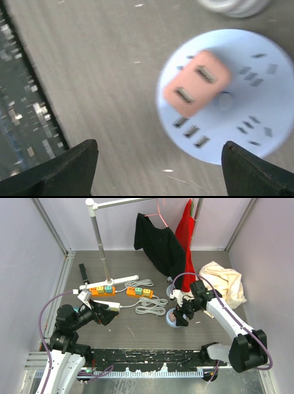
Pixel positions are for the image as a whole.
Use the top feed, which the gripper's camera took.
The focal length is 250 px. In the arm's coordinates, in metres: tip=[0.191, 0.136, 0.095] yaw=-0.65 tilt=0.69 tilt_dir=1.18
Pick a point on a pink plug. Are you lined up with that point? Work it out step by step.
Pink plug: at (196, 83)
Going straight down, the gripper lands at: (173, 122)
Offset right in the picture ≈ 0.021 m
Offset up in the picture ≈ 0.036 m
Picture right, in the arm's axes = (cos(yaw), sin(yaw)) = (cos(-0.65), sin(-0.65)) = (0.796, -0.605)
Picture up, in the arm's axes = (-sin(yaw), cos(yaw)) = (0.605, 0.796)
Move = offset right × picture right + offset up × picture up = 0.021 × (0.796, -0.605) + 0.036 × (0.605, 0.796) = (0.038, 0.016) m
Target = tip + move = (0.191, 0.136) + (0.038, 0.016) = (0.229, 0.152) m
Distance to move = √(0.038² + 0.016²) = 0.041 m
Lined up (within 0.02 m)? 0.041 ≥ 0.02, so no
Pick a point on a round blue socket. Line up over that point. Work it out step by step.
Round blue socket: at (261, 106)
Going straight down, the gripper lands at: (173, 122)
Offset right in the picture ≈ 0.067 m
Offset up in the picture ≈ 0.016 m
Picture right, in the arm's axes = (cos(yaw), sin(yaw)) = (cos(-0.65), sin(-0.65)) = (0.796, -0.605)
Picture up, in the arm's axes = (-sin(yaw), cos(yaw)) = (0.605, 0.796)
Move = offset right × picture right + offset up × picture up = 0.067 × (0.796, -0.605) + 0.016 × (0.605, 0.796) = (0.063, -0.028) m
Target = tip + move = (0.191, 0.136) + (0.063, -0.028) = (0.254, 0.108) m
Distance to move = √(0.063² + (-0.028)²) = 0.069 m
Lined up already (within 0.02 m)? 0.069 ≥ 0.02, so no
